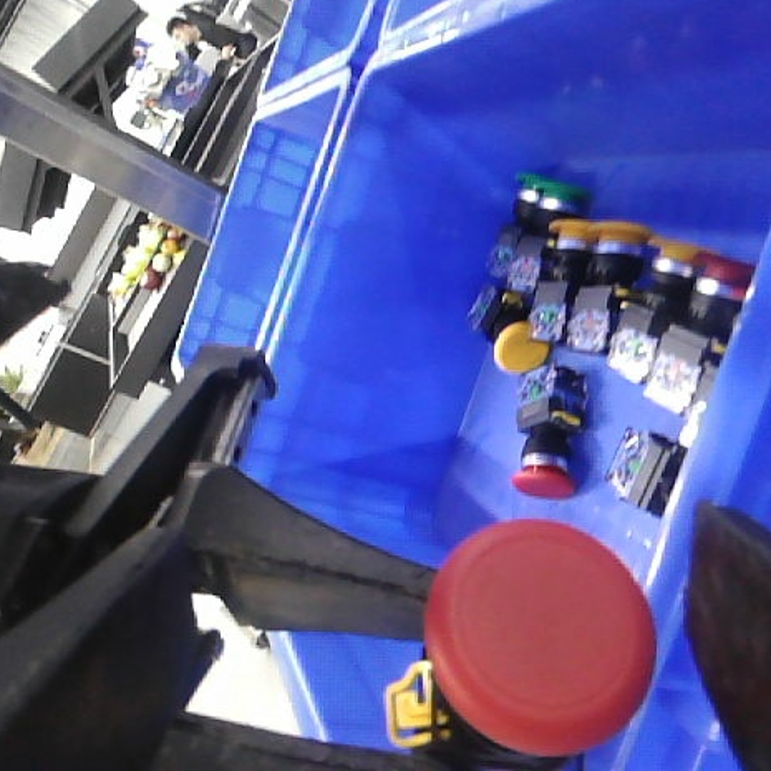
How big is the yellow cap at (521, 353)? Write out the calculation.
True size ≈ 3.1 cm
Opposite edges: (501, 331), (534, 367)
Size in pixels = √((534 − 501)² + (367 − 331)²) = 49 px
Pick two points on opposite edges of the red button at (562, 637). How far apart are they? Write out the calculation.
True size ≈ 3.6 cm
Opposite edges: (426, 637), (654, 637)
Size in pixels = 654 − 426 = 228 px
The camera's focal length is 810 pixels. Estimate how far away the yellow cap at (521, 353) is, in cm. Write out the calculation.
Distance from the camera = focal length × true size / size in pixels = 810 × 3.1 / 49 = 51.2 cm
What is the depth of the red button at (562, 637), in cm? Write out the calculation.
Distance from the camera = focal length × true size / size in pixels = 810 × 3.6 / 228 = 12.8 cm
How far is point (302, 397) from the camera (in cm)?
58.5
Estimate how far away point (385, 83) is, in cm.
52.9
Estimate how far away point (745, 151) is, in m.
0.414
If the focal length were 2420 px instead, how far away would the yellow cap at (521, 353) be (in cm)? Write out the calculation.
Distance from the camera = focal length × true size / size in pixels = 2420 × 3.1 / 49 = 153.1 cm
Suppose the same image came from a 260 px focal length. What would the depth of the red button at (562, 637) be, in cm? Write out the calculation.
Distance from the camera = focal length × true size / size in pixels = 260 × 3.6 / 228 = 4.1 cm
